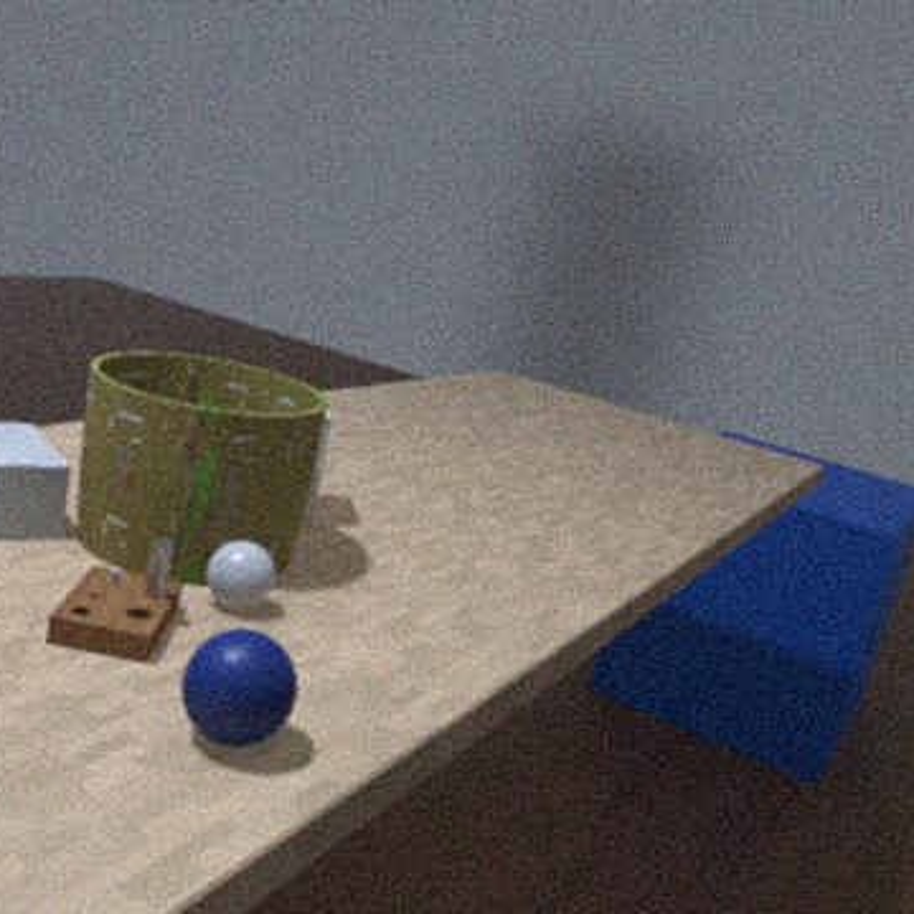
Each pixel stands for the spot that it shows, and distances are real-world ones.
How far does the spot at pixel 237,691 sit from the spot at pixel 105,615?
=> ~5 in
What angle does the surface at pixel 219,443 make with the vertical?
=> ~1°
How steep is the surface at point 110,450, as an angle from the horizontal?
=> ~89°
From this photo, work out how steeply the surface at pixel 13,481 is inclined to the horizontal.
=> ~90°
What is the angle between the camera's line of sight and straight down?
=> ~76°
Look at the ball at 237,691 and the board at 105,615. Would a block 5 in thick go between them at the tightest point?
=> no
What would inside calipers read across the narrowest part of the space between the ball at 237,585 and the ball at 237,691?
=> ~4 in
